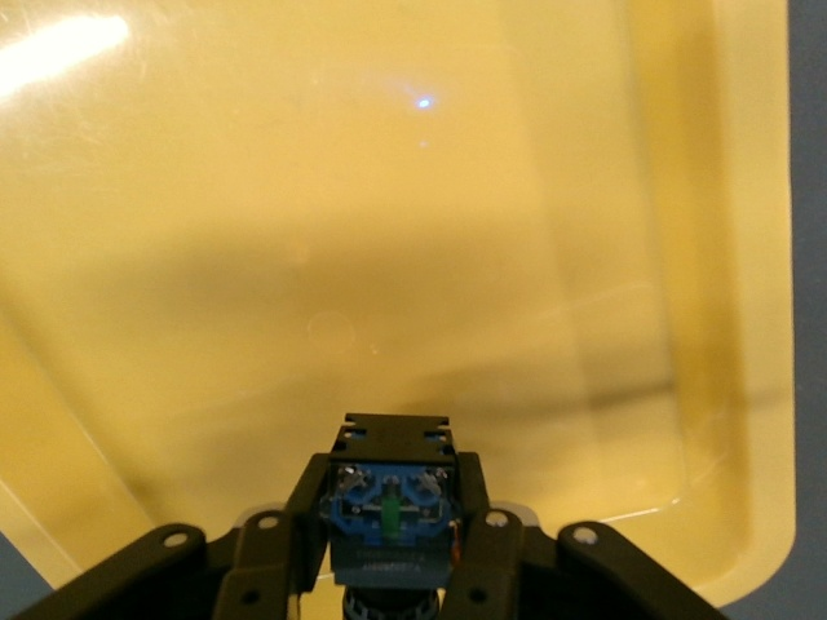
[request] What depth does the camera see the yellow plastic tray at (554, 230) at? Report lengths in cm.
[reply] Roughly 15.4 cm.
